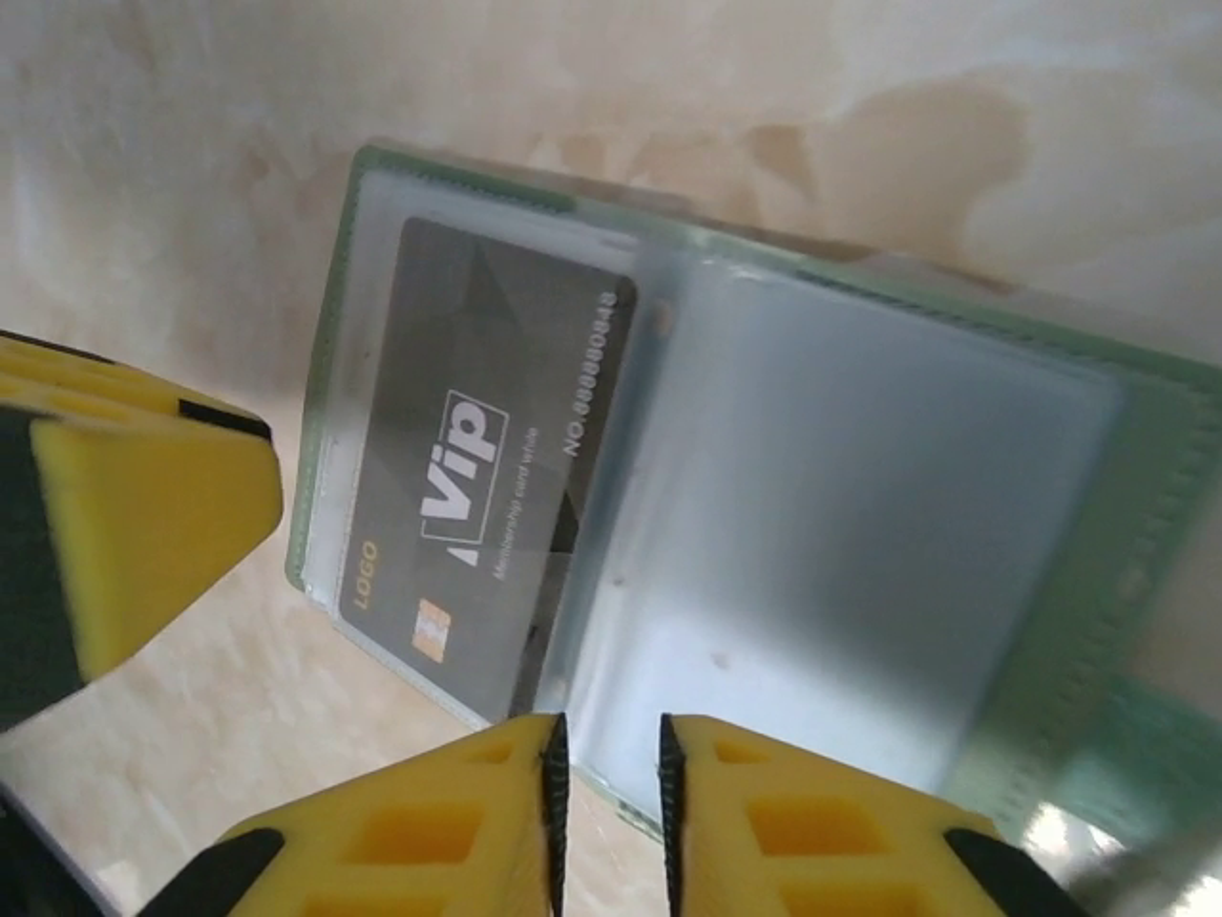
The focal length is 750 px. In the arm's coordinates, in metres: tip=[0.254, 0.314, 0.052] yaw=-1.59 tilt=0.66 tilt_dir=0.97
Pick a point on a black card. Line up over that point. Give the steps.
Black card: at (503, 344)
Going straight down, the gripper lands at: (730, 664)
Gap right in the image ≈ -0.044 m
Gap up in the image ≈ 0.053 m
Image right, in the arm's axes = (cos(yaw), sin(yaw)) = (cos(-1.59), sin(-1.59)) = (-0.019, -1.000)
Image up, in the arm's axes = (-sin(yaw), cos(yaw)) = (1.000, -0.019)
Move = gap right * image right + gap up * image up = -0.044 * (-0.019, -1.000) + 0.053 * (1.000, -0.019) = (0.054, 0.043) m
New position = tip + move = (0.254, 0.314) + (0.054, 0.043) = (0.308, 0.357) m
Distance to move = sqrt(0.054^2 + 0.043^2) = 0.069 m
Lined up already (within 0.02 m)? 0.069 >= 0.02, so no
